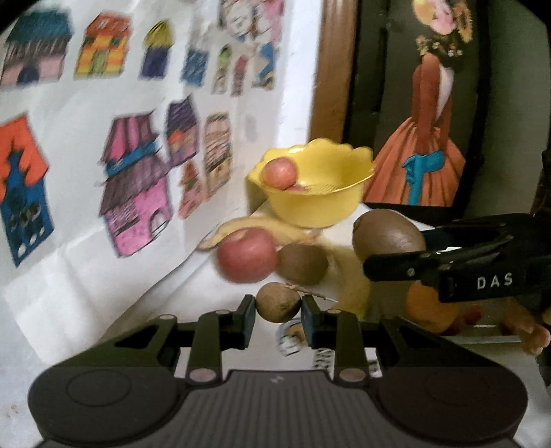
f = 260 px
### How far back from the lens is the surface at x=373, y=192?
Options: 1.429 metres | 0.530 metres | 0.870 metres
0.870 metres

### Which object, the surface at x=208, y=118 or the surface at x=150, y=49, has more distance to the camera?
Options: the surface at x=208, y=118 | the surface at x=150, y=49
the surface at x=208, y=118

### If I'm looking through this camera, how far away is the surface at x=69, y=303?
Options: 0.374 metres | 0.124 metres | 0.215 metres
0.124 metres

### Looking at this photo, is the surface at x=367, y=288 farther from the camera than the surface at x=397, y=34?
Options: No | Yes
No

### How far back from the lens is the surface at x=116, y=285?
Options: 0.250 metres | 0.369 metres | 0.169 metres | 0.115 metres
0.169 metres

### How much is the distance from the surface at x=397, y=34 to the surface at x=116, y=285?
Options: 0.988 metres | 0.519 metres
0.988 metres

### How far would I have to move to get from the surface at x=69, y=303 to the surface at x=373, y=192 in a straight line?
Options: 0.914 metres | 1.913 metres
0.914 metres

